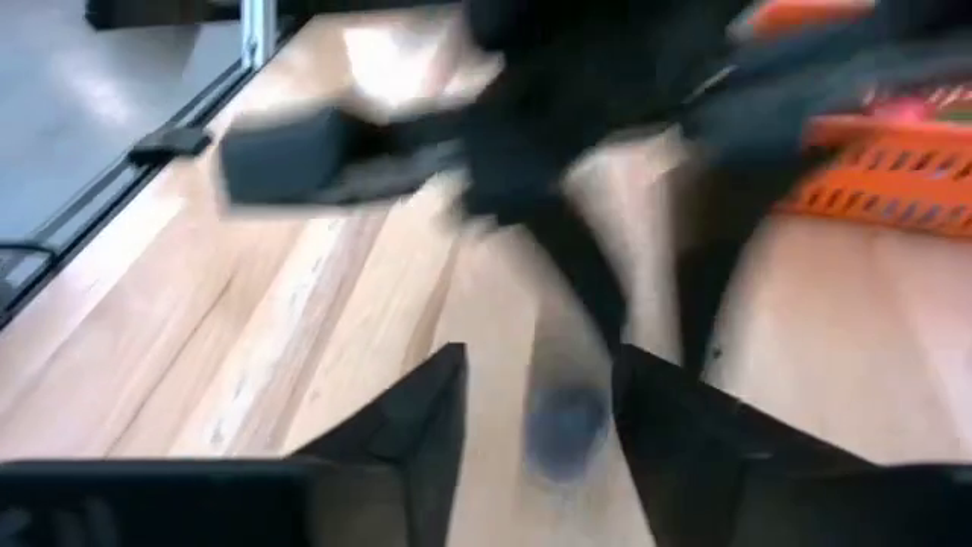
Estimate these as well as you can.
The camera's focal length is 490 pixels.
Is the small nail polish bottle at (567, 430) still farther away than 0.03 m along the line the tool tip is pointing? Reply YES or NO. YES.
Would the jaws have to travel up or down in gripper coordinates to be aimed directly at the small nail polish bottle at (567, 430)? Down.
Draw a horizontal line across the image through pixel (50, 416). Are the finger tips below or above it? Above.
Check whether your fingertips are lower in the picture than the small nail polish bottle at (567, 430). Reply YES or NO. NO.
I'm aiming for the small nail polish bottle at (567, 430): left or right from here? right
